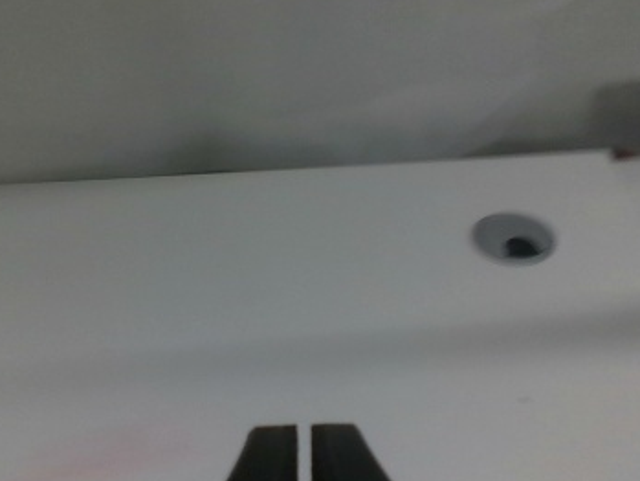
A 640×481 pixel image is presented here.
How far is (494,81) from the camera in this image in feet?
2.220

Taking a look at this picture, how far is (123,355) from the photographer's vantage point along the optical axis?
0.477 metres

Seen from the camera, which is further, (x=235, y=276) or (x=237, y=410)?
(x=235, y=276)

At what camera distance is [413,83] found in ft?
2.171

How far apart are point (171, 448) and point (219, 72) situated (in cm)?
30.3

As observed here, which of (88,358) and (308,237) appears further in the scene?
(308,237)

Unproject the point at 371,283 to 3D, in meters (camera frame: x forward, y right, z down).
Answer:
(0.536, 0.033, 0.028)

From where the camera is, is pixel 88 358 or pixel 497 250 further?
pixel 497 250

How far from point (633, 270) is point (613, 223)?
52 millimetres

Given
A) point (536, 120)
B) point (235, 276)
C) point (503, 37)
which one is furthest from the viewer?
point (536, 120)

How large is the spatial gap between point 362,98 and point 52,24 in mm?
238

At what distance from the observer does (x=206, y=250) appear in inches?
21.85

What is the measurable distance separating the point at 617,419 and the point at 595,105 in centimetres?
34.0

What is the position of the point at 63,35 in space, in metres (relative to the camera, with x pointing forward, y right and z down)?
(0.575, -0.179, -0.142)

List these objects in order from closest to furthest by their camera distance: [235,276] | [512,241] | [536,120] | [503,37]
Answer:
[235,276]
[512,241]
[503,37]
[536,120]

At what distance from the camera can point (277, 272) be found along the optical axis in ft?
1.775

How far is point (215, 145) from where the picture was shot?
0.660 meters

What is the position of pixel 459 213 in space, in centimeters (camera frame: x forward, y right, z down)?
(59.7, 9.9, -1.9)

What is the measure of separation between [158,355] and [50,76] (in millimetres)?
239

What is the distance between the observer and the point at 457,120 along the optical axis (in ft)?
2.270

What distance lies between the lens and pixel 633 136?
2.437 feet

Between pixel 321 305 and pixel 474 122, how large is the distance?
25.9 cm

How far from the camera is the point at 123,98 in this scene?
0.616 m
